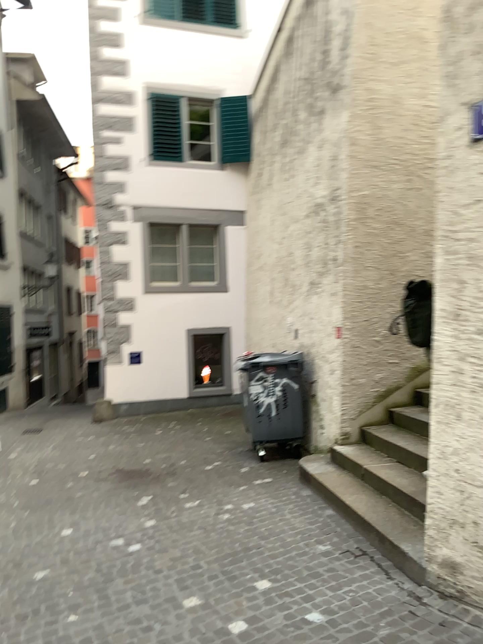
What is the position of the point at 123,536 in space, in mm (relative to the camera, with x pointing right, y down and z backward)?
(-996, 1801, -4465)

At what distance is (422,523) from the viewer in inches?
148

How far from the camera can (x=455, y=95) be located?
3.11m

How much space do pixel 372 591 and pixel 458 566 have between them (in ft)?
1.81

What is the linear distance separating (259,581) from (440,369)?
1.79 m

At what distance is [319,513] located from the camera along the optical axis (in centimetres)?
458

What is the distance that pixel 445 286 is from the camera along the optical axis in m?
3.12

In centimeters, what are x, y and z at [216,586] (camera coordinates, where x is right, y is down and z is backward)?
(-17, 173, -348)

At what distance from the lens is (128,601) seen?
11.2 ft

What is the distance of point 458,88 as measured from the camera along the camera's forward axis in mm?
3104

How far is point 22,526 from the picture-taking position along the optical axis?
16.2 ft

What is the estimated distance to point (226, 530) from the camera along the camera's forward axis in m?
4.36

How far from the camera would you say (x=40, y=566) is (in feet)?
13.3

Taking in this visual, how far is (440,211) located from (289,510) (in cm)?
288

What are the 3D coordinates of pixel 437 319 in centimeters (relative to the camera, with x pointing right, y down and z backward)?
(115, 0, -314)
